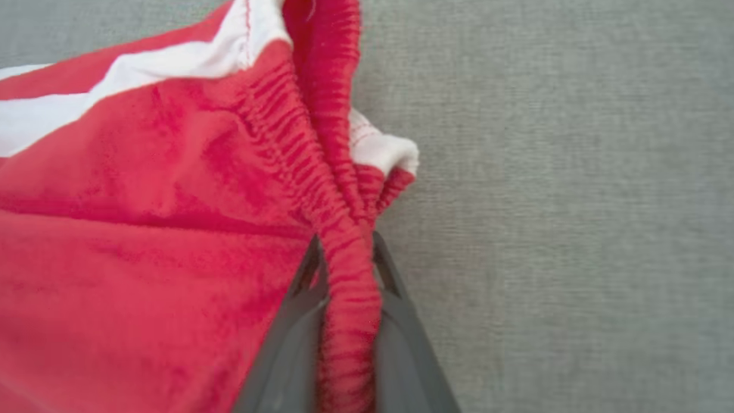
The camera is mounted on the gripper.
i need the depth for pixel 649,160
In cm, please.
Approximately 12.3 cm.
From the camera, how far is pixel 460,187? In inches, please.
The depth is 5.0 in.
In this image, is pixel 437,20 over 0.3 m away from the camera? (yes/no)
no
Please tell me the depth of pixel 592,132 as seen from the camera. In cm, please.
Roughly 12.7 cm.
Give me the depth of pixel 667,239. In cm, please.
11.7 cm.
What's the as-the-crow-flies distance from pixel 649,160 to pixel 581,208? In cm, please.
They're about 2.9 cm apart.
